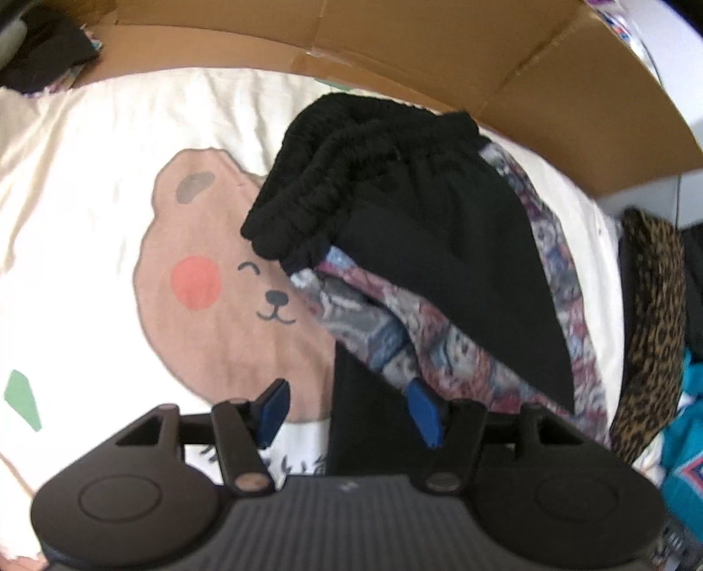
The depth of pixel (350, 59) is 27.8cm.
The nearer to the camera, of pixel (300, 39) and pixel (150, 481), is pixel (150, 481).
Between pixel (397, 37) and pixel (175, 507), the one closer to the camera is pixel (175, 507).
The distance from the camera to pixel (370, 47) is 25.6cm.
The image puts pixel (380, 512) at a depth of 5.0cm.
